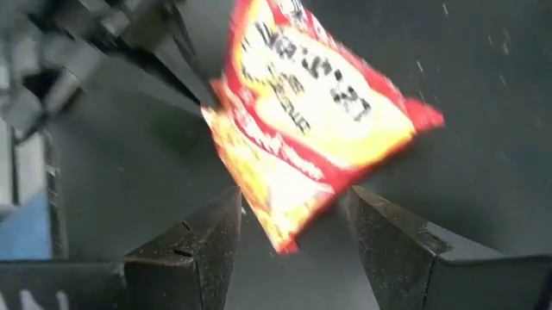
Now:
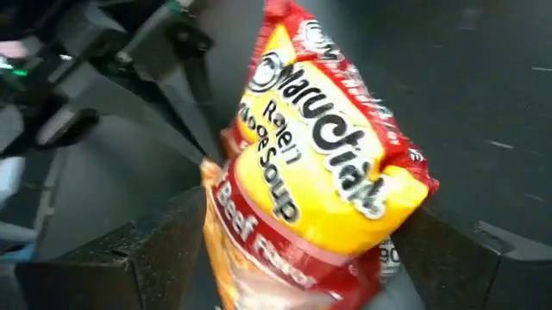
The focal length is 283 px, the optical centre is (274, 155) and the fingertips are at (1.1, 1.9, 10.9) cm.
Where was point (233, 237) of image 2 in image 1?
[263, 150]
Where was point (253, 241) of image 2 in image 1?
[281, 152]
